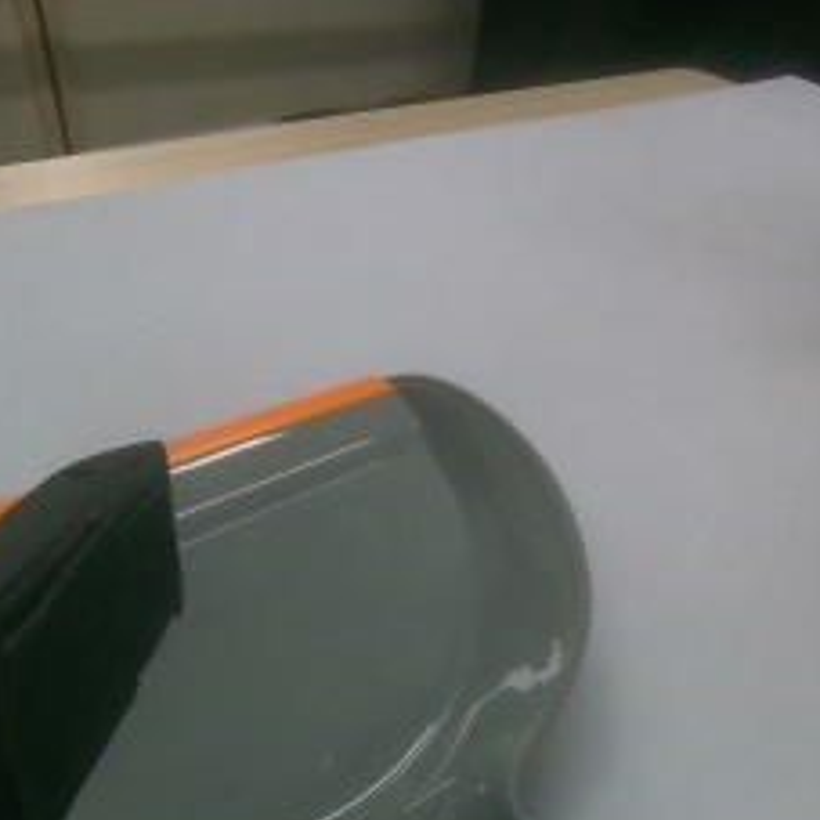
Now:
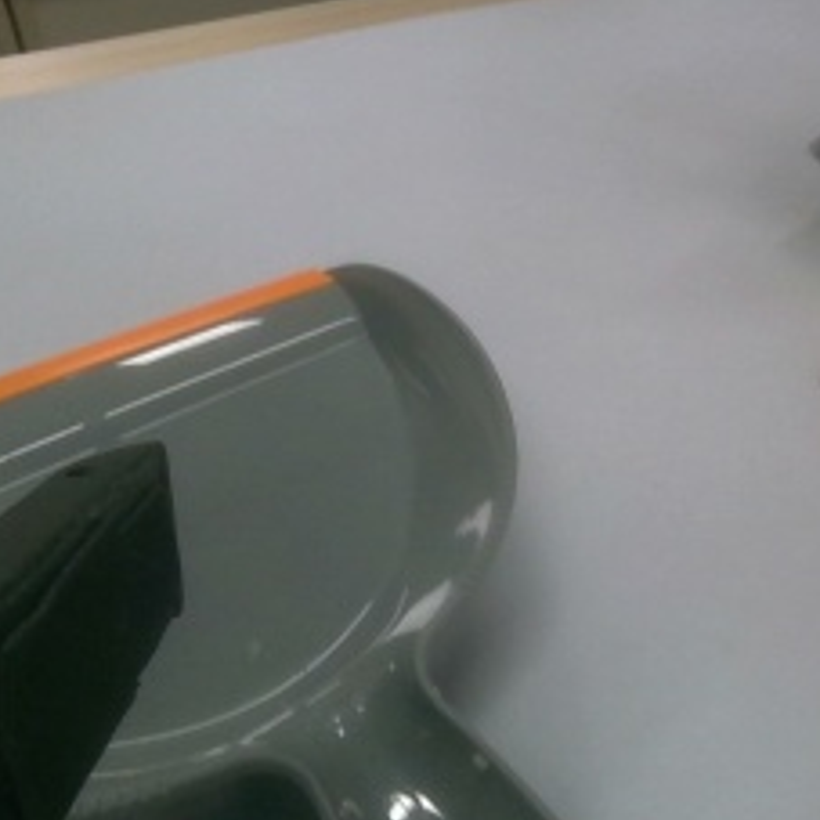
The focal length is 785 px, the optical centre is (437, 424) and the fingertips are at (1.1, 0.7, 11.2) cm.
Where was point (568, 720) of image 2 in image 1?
out of view
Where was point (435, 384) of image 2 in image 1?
[498, 500]
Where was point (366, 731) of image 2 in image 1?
out of view
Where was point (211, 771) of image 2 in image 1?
out of view
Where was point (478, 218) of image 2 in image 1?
[530, 330]
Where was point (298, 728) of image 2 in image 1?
out of view
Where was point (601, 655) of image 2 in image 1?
[672, 780]
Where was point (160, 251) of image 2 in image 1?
[219, 354]
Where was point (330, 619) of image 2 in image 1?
[400, 734]
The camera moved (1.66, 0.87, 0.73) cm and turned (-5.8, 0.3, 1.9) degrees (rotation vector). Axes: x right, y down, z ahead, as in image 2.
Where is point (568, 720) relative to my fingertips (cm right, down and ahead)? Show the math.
Same point in image 1: out of view, so can't triangulate
Depth by eye: about 16.5 cm
Right of the camera = (x - centre x) * depth / focal length = (568 - 437) * 16.5 / 785 = 2.8 cm
Down from the camera = (y - centre y) * depth / focal length = (720 - 424) * 16.5 / 785 = 6.2 cm
From the fingertips = (right, down, depth) - fingertips = (2.8, 6.2, 16.5) - (1.1, 0.7, 11.2) = (1.7, 5.5, 5.3) cm
Would the fingertips close on that exact spot? no
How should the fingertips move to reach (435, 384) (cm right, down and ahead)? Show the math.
Same point in image 1: (498, 500)
Lens distortion: small
Without the rotation = (498, 500) rotated by (5.8, -0.3, -1.9) degrees = (495, 418)
Shift in x = 495 - 435 = 60 px
Pixels from centre = 495 - 437 = 58 px
Depth = (focal length * move right - pixels from centre * move ahead) / shift = (785 * 1.66 - 58 * 0.73) / 60 = (1303.1 - 42.34) / 60 = 1260.76 / 60 = 21.0 cm
Right of the camera = (x - centre x) * depth / focal length = (435 - 437) * 21.0 / 785 = -0.1 cm
Down from the camera = (y - centre y) * depth / focal length = (384 - 424) * 21.0 / 785 = -1.1 cm
From the fingertips = (right, down, depth) - fingertips = (-0.1, -1.1, 21.0) - (1.1, 0.7, 11.2) = (-1.2, -1.8, 9.8) cm
Would the fingertips close on that exact spot? no
